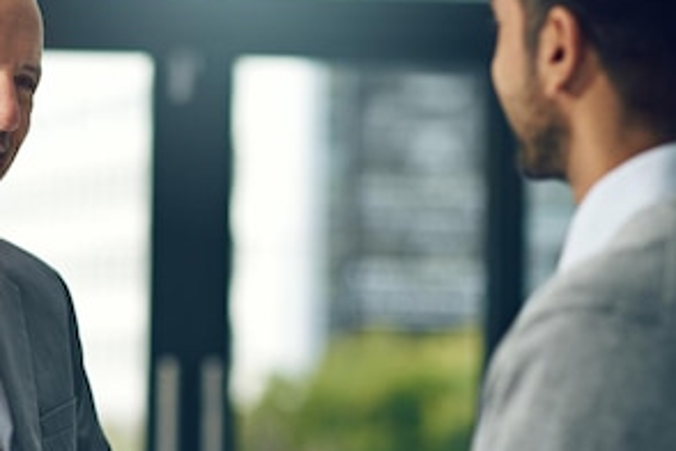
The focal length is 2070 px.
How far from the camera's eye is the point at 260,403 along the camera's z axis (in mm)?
5162

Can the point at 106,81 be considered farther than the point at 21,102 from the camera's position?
Yes

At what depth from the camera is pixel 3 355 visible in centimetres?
233

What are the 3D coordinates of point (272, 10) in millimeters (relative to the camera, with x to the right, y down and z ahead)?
(-163, -535, 5156)

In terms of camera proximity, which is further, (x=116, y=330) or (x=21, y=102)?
(x=116, y=330)

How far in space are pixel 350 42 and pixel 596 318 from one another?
12.7 ft

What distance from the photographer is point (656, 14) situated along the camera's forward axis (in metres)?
1.50

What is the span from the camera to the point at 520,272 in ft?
17.4

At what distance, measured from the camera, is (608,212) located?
1500mm

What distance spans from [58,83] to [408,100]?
890 millimetres

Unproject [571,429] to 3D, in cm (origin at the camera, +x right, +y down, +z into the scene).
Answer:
(15, 13, 135)

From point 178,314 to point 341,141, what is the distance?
0.61m

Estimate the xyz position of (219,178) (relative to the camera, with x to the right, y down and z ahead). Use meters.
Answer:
(-0.29, -0.12, 5.15)

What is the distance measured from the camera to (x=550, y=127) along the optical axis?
154cm

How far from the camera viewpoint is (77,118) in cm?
510

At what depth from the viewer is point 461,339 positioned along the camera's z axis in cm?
530

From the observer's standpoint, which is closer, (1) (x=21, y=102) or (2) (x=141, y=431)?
(1) (x=21, y=102)

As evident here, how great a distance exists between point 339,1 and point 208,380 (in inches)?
39.4

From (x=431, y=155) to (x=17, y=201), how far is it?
1.06 m

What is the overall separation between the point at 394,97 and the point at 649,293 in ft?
12.8

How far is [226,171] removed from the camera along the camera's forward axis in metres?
5.15
